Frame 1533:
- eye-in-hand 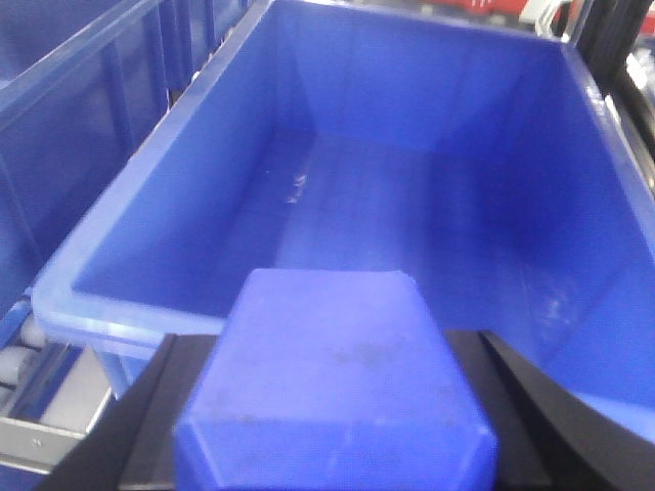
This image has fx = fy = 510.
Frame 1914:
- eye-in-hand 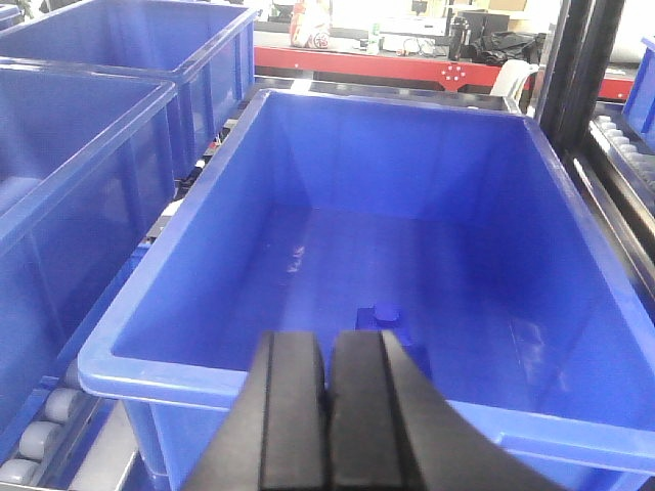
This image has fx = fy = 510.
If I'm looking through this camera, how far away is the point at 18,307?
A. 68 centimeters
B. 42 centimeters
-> B
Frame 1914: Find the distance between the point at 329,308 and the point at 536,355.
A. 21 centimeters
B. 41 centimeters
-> A
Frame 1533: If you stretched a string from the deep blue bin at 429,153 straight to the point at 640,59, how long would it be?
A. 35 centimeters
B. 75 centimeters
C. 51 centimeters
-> C
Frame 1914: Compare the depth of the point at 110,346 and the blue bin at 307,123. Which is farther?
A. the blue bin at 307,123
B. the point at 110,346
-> A
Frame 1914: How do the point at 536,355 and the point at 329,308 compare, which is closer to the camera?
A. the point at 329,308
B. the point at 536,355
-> B
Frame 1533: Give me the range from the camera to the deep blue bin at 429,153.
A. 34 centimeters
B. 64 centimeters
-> B
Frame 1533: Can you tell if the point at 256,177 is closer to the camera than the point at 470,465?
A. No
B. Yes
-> A
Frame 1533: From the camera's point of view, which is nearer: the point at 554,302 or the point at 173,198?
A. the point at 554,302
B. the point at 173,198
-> B
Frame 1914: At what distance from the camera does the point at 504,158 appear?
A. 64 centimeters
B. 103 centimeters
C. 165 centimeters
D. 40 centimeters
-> A
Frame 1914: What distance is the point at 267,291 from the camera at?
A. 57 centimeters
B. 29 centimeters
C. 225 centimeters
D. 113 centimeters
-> A
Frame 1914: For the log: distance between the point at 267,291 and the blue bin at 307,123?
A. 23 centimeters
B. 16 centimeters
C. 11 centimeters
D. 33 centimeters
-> A
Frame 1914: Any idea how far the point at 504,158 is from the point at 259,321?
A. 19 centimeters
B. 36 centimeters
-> B
